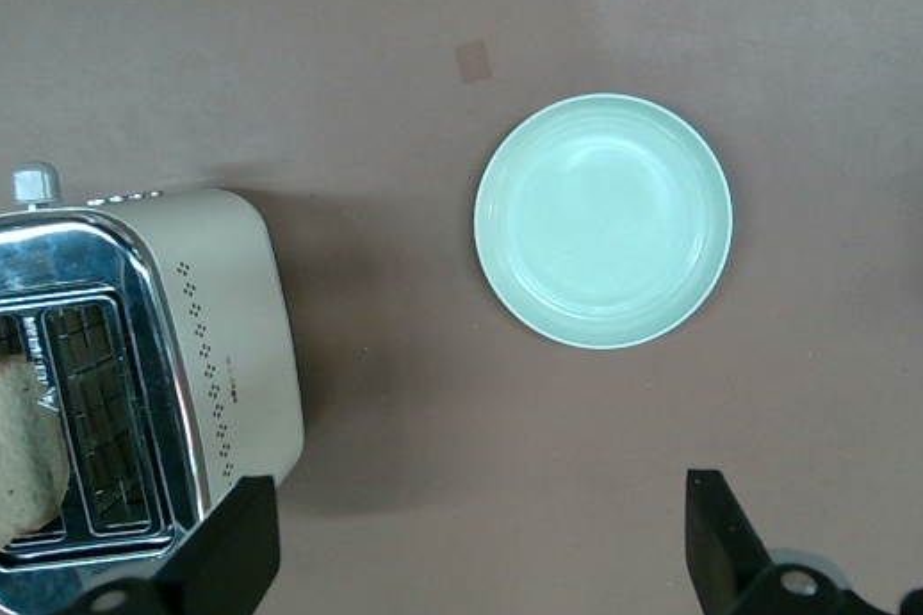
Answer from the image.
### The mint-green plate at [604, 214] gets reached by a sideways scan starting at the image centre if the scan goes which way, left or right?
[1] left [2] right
[2] right

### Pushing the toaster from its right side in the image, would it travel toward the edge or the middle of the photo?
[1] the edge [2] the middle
[1] the edge

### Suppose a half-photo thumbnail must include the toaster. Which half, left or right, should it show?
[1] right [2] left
[2] left

